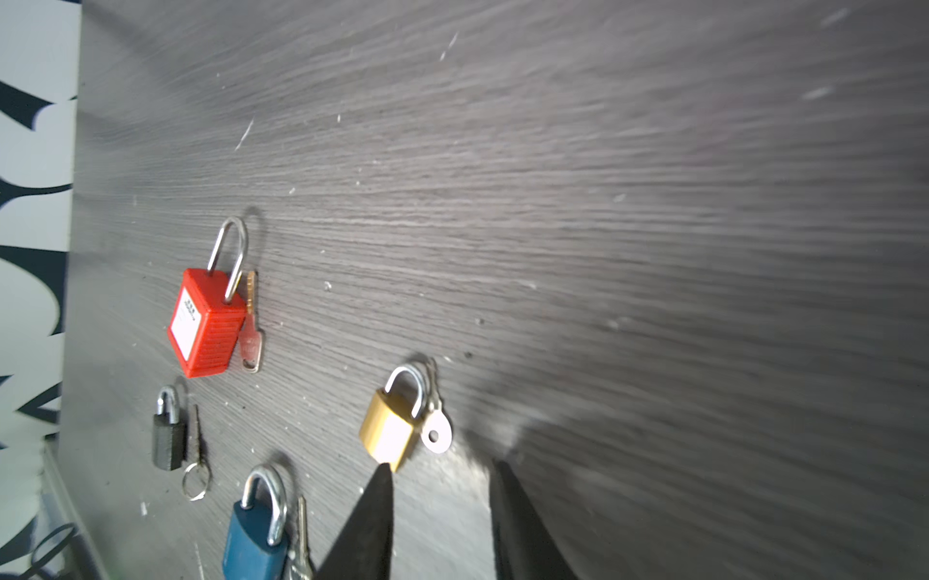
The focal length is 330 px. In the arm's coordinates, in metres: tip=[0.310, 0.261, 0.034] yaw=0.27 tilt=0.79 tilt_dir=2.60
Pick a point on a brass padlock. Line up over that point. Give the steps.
Brass padlock: pixel (392, 424)
Where the gripper would land: (470, 457)
Offset right in the picture ≈ -0.026 m
Offset up in the picture ≈ 0.008 m
Picture right, in the arm's axes = (cos(yaw), sin(yaw)) = (cos(0.27), sin(0.27)) = (0.964, 0.267)
Picture up, in the arm's axes = (-sin(yaw), cos(yaw)) = (-0.267, 0.964)
Move = offset right · picture right + offset up · picture up = -0.026 · (0.964, 0.267) + 0.008 · (-0.267, 0.964) = (-0.027, 0.001) m
New position = tip + move = (0.310, 0.261) + (-0.027, 0.001) = (0.283, 0.262) m
Length of the move = √((-0.027)² + 0.001²) = 0.027 m
Already lined up (within 0.02 m)? 0.027 ≥ 0.02, so no
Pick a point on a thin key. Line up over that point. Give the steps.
Thin key: pixel (301, 562)
Where the gripper would land: (470, 457)
Offset right in the picture ≈ -0.090 m
Offset up in the picture ≈ -0.064 m
Picture right, in the arm's axes = (cos(yaw), sin(yaw)) = (cos(0.27), sin(0.27)) = (0.964, 0.267)
Picture up, in the arm's axes = (-sin(yaw), cos(yaw)) = (-0.267, 0.964)
Move = offset right · picture right + offset up · picture up = -0.090 · (0.964, 0.267) + (-0.064) · (-0.267, 0.964) = (-0.070, -0.086) m
New position = tip + move = (0.310, 0.261) + (-0.070, -0.086) = (0.240, 0.175) m
Length of the move = √((-0.070)² + (-0.086)²) = 0.111 m
Already lined up (within 0.02 m)? 0.111 ≥ 0.02, so no
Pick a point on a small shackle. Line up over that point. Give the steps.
Small shackle: pixel (236, 222)
Where the gripper would land: (470, 457)
Offset right in the picture ≈ -0.130 m
Offset up in the picture ≈ 0.091 m
Picture right, in the arm's axes = (cos(yaw), sin(yaw)) = (cos(0.27), sin(0.27)) = (0.964, 0.267)
Picture up, in the arm's axes = (-sin(yaw), cos(yaw)) = (-0.267, 0.964)
Move = offset right · picture right + offset up · picture up = -0.130 · (0.964, 0.267) + 0.091 · (-0.267, 0.964) = (-0.150, 0.053) m
New position = tip + move = (0.310, 0.261) + (-0.150, 0.053) = (0.160, 0.314) m
Length of the move = √((-0.150)² + 0.053²) = 0.159 m
Already lined up (within 0.02 m)? 0.159 ≥ 0.02, so no
